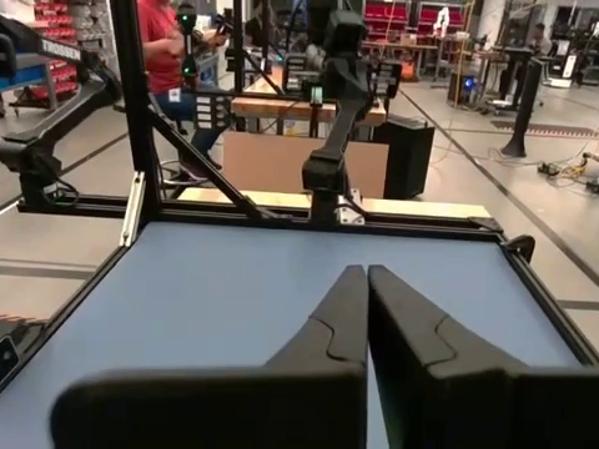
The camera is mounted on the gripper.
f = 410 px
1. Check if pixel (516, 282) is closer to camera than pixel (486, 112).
yes
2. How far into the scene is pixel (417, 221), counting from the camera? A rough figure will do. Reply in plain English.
Seen from the camera, pixel (417, 221) lies at a depth of 924mm.
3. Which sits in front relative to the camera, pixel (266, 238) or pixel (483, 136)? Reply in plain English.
Of the two, pixel (266, 238) and pixel (483, 136), the one nearest the camera is pixel (266, 238).
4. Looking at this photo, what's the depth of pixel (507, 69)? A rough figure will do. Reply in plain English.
Pixel (507, 69) lies at roughly 5378mm from the camera.
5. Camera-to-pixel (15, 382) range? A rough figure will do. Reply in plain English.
The distance from the camera to pixel (15, 382) comes out to 509mm.
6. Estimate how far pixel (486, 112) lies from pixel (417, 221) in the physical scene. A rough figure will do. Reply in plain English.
Measured in 3D, the distance from pixel (417, 221) to pixel (486, 112) is 5771mm.
